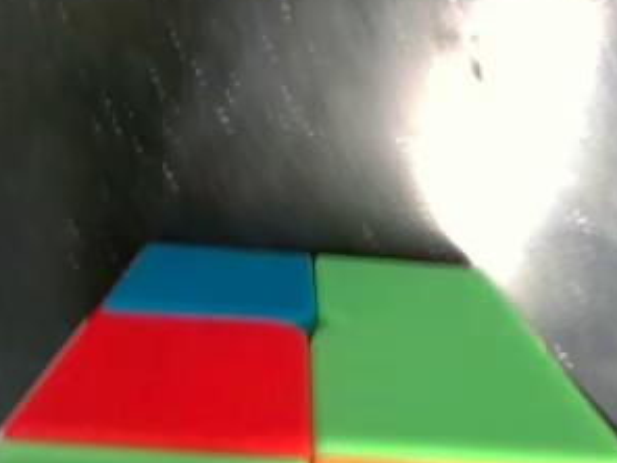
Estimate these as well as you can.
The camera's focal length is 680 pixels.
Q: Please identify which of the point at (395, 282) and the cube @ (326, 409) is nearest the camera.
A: the cube @ (326, 409)
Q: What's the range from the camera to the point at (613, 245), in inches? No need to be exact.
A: Close to 4 inches.
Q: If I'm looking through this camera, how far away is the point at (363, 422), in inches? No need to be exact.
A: Somewhere near 3 inches.
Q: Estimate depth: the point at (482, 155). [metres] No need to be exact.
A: Roughly 0.10 metres.
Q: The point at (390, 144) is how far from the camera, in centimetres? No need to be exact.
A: I'd say 10 centimetres.
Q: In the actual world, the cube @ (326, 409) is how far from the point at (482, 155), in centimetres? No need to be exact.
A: Straight line: 5 centimetres.
